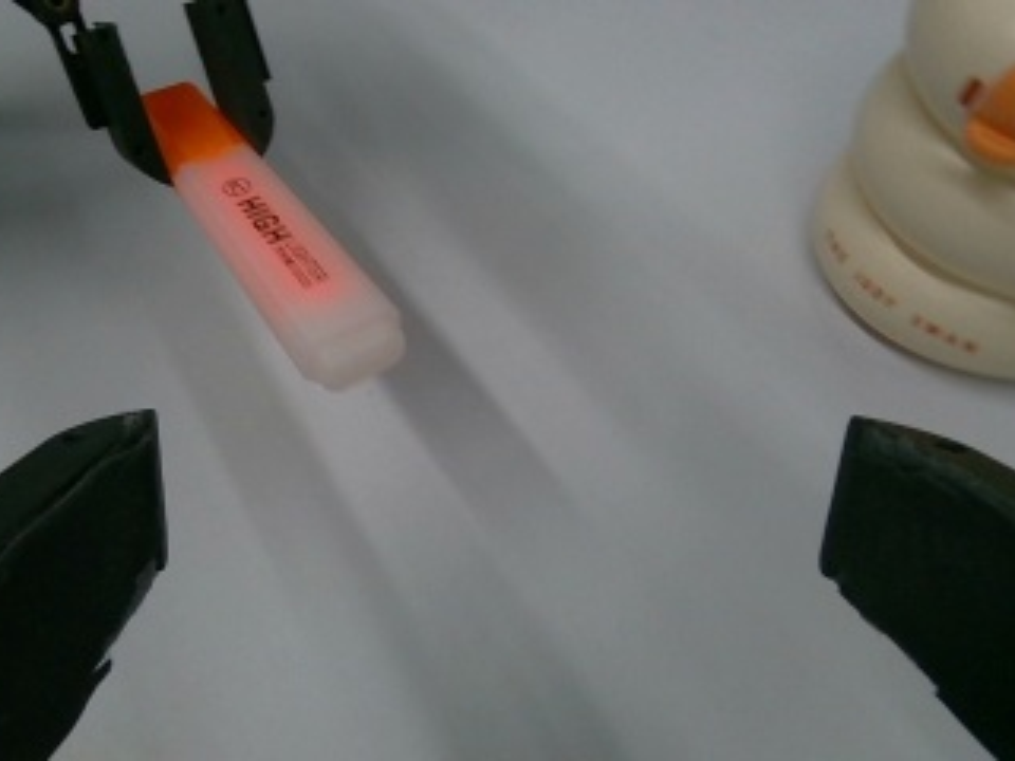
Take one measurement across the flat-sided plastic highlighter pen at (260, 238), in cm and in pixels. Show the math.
Real span ≈ 2.4 cm
Endpoints: (229, 267), (300, 203)
Span in the image = √((300 − 229)² + (267 − 203)²) = 96 px
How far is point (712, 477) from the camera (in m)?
0.198
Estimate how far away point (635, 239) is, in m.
0.248
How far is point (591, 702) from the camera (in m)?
0.171
